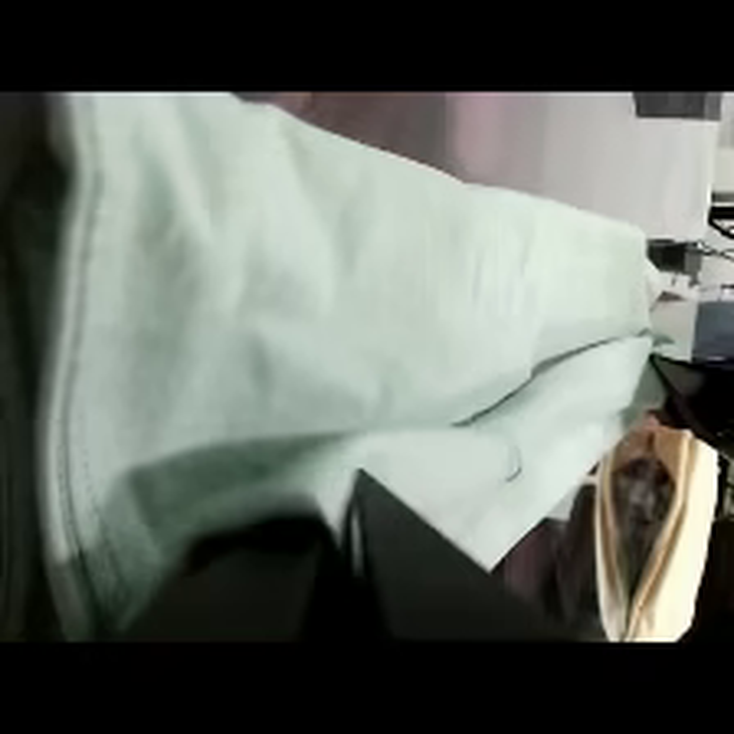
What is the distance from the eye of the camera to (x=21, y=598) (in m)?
0.124

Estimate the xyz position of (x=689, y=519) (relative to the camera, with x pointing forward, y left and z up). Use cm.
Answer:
(90.1, -39.8, -16.0)

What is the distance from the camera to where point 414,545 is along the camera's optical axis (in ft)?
0.428

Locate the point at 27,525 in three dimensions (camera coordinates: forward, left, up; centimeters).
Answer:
(13.3, 5.3, -2.5)

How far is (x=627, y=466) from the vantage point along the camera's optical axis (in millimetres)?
910

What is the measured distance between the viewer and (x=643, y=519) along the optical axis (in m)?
0.921

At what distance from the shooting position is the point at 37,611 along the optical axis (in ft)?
0.429

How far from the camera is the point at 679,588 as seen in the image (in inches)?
37.33

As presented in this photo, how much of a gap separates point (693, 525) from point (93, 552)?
90.1 cm

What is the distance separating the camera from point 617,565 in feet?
2.970

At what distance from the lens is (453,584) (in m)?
0.118

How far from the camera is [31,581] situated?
0.127 metres

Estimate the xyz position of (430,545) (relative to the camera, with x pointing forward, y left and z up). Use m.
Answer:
(0.130, -0.015, -0.027)
